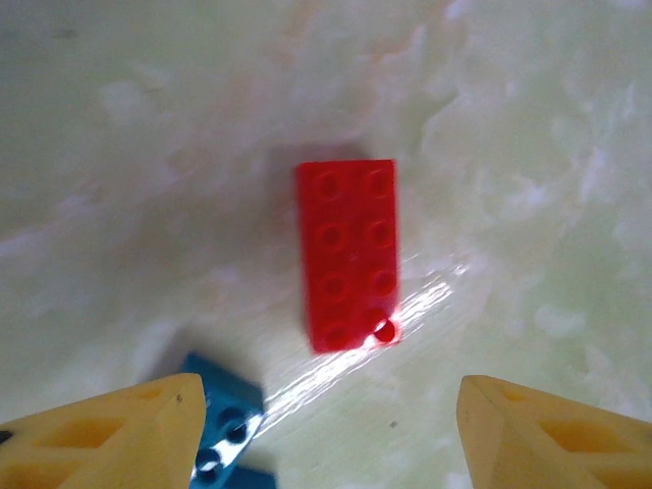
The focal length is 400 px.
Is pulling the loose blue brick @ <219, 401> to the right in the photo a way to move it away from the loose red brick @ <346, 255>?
no

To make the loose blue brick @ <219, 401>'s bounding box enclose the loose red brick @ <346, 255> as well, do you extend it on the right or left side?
right

